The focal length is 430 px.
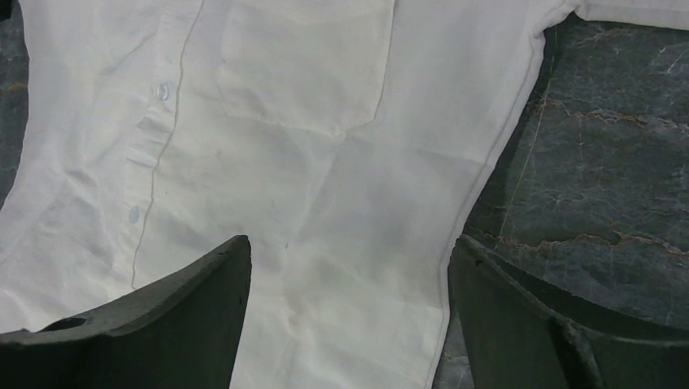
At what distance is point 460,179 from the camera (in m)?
0.187

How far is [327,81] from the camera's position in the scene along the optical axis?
0.234 m

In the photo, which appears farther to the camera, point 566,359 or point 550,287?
point 550,287

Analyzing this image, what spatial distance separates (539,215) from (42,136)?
1.365 feet

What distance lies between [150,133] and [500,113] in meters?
0.230

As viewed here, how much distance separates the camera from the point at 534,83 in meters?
0.181

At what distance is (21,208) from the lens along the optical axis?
0.394 metres

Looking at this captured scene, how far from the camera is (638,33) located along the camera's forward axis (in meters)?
0.167

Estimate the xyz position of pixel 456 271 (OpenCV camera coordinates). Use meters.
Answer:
(0.037, 0.025, 0.140)

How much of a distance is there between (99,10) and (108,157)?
124mm

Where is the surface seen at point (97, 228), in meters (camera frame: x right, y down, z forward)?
(-0.190, 0.026, 0.332)

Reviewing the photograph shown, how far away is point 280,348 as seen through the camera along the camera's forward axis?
0.794 feet

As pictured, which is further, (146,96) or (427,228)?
(146,96)

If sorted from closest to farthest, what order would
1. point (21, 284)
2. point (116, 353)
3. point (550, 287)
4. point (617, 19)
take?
point (116, 353)
point (550, 287)
point (617, 19)
point (21, 284)

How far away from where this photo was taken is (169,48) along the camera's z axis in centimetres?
29.4

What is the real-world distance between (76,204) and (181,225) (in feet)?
0.466

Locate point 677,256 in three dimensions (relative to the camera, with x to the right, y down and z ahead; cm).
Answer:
(12.6, 2.3, 15.6)

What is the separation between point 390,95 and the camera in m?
0.215

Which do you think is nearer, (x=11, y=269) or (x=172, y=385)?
(x=172, y=385)

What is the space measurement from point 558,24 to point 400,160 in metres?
0.090

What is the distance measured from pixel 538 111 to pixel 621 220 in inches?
2.22

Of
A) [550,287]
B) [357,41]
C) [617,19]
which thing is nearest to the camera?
[550,287]

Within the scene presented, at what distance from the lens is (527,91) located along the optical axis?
0.598ft
